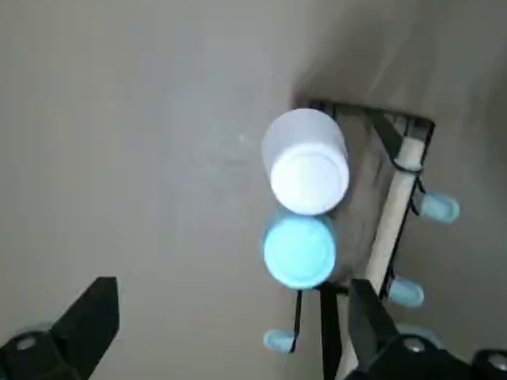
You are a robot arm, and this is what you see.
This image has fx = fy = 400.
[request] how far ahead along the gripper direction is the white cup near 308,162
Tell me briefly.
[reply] The axial distance from the jaws to the white cup near 308,162 is 0.127 m.
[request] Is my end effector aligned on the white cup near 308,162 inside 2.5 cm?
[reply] no
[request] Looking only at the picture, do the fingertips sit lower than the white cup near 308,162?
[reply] Yes.
